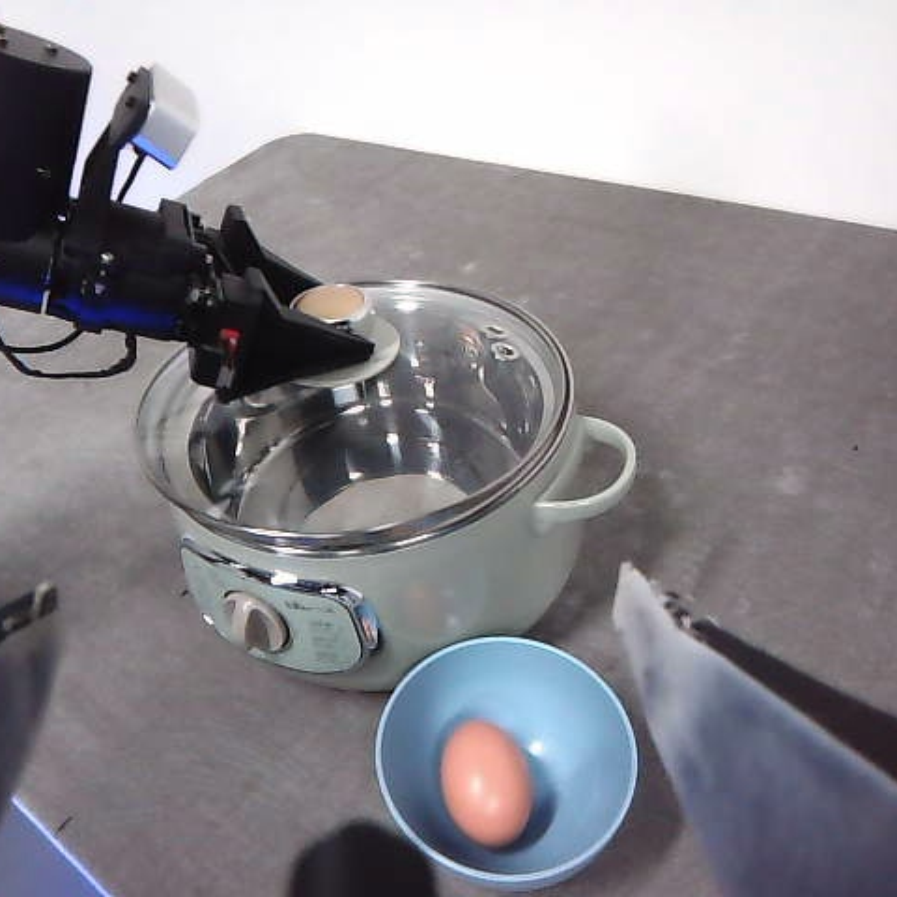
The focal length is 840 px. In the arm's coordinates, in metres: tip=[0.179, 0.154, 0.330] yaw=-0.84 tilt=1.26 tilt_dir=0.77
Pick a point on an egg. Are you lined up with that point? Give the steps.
Egg: at (488, 780)
Where the gripper would land if lowered straight down: below the picture
Error right in the picture ~ 0.034 m
Error up in the picture ~ 0.121 m
Picture right, in the arm's axes = (cos(yaw), sin(yaw)) = (cos(-0.84), sin(-0.84)) = (0.667, -0.745)
Picture up, in the arm's axes = (-sin(yaw), cos(yaw)) = (0.745, 0.667)
Move = error right * picture right + error up * picture up = 0.034 * (0.667, -0.745) + 0.121 * (0.745, 0.667) = (0.113, 0.055) m
Target = tip + move = (0.179, 0.154) + (0.113, 0.055) = (0.292, 0.209) m
Length of the move = sqrt(0.113**2 + 0.055**2) = 0.126 m
Lined up (within 0.02 m)? 0.126 >= 0.02, so no
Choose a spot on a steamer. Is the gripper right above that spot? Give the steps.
Steamer: at (484, 578)
Where the gripper would land if lowered straight down: below the picture
Error right in the picture ~ 0.043 m
Error up in the picture ~ 0.196 m
Picture right, in the arm's axes = (cos(yaw), sin(yaw)) = (cos(-0.84), sin(-0.84)) = (0.667, -0.745)
Picture up, in the arm's axes = (-sin(yaw), cos(yaw)) = (0.745, 0.667)
Move = error right * picture right + error up * picture up = 0.043 * (0.667, -0.745) + 0.196 * (0.745, 0.667) = (0.175, 0.099) m
Target = tip + move = (0.179, 0.154) + (0.175, 0.099) = (0.354, 0.253) m
Length of the move = sqrt(0.175**2 + 0.099**2) = 0.201 m
Lined up (within 0.02 m)? 0.201 >= 0.02, so no
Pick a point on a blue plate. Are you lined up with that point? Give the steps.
Blue plate: at (559, 681)
Where the gripper would land if lowered straight down: below the picture
Error right in the picture ~ 0.076 m
Error up in the picture ~ 0.167 m
Picture right, in the arm's axes = (cos(yaw), sin(yaw)) = (cos(-0.84), sin(-0.84)) = (0.667, -0.745)
Picture up, in the arm's axes = (-sin(yaw), cos(yaw)) = (0.745, 0.667)
Move = error right * picture right + error up * picture up = 0.076 * (0.667, -0.745) + 0.167 * (0.745, 0.667) = (0.175, 0.055) m
Target = tip + move = (0.179, 0.154) + (0.175, 0.055) = (0.354, 0.209) m
Length of the move = sqrt(0.175**2 + 0.055**2) = 0.183 m
Lined up (within 0.02 m)? 0.183 >= 0.02, so no
